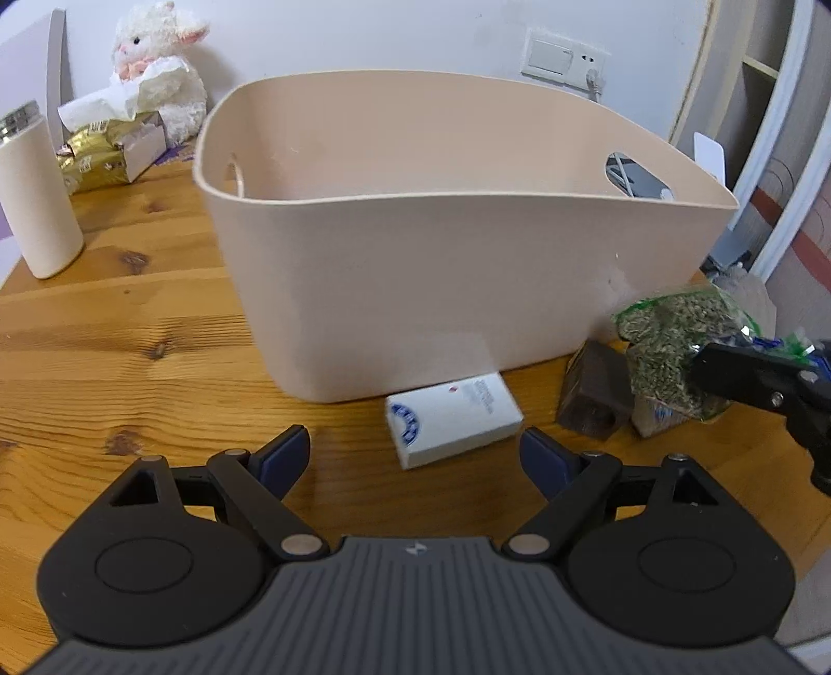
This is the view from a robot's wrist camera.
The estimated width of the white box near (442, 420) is 34 mm.
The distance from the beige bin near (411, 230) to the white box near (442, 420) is 96 mm.
